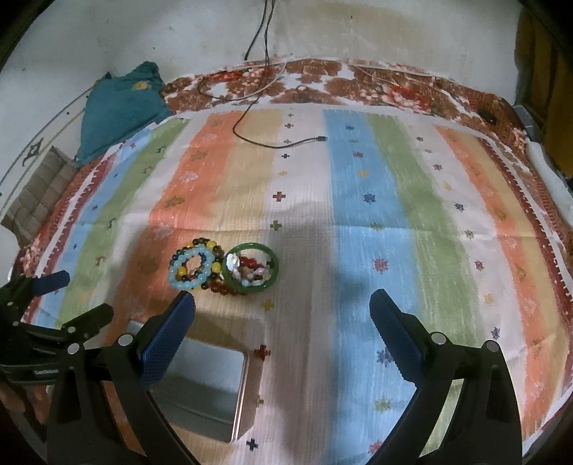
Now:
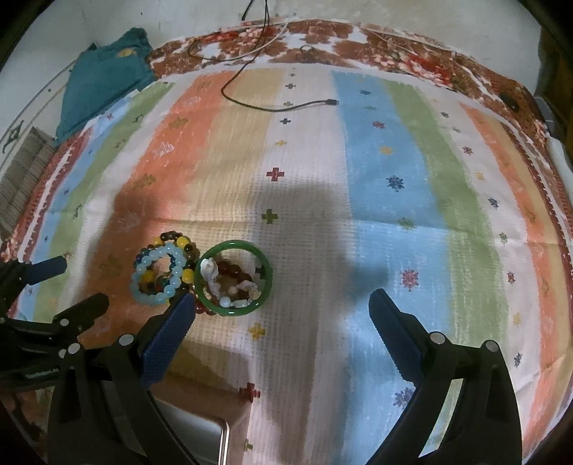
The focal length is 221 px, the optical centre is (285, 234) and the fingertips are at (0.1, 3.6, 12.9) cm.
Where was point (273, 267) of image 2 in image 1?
[279, 260]
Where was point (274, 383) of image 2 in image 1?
[281, 344]
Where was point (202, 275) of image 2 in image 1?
[227, 266]
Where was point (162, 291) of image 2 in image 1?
[196, 278]
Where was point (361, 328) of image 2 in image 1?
[346, 301]
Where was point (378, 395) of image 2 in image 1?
[362, 351]
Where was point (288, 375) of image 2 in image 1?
[291, 338]
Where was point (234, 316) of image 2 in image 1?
[251, 293]
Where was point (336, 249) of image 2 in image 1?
[324, 246]
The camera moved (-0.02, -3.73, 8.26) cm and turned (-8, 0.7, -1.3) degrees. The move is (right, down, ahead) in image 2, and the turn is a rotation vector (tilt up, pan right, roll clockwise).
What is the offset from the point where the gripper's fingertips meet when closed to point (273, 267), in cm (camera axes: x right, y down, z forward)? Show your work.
In image 1: (279, 260)
Lens distortion: small
With the camera's turn undone = (279, 260) rotated by (8, -0.7, 1.3) degrees = (276, 229)
Shift in y = 229 − 267 = -38 px
Pixels from centre = 229 − 234 = -5 px
Depth = (focal length × move down − pixels from centre × move ahead) / shift = (221 × (-3.73) − (-5) × 8.26) / (-38) = (-824.33 − (-41.3)) / (-38) = -783.03 / (-38) = 20.6 cm
Right of the camera = (x − centre x) × depth / focal length = (273 − 285) × 20.6 / 221 = -1.1 cm
Down from the camera = (y − centre y) × depth / focal length = (267 − 234) × 20.6 / 221 = 3.1 cm
From the fingertips = (right, down, depth) − fingertips = (-1.1, 3.1, 20.6) − (0.1, 3.6, 12.9) = (-1.2, -0.5, 7.7) cm
Between the fingers? no
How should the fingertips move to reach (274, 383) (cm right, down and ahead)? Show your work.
In image 1: (281, 344)
Lens distortion: too large to triangulate
Estimated depth ≈ 15.4 cm
Right of the camera ≈ -0.9 cm
Down from the camera ≈ 12.5 cm
From the fingertips = (right, down, depth) − fingertips = (-0.9, 12.5, 15.4) − (0.1, 3.6, 12.9) = (-1.0, 8.9, 2.5) cm
Between the fingers? no
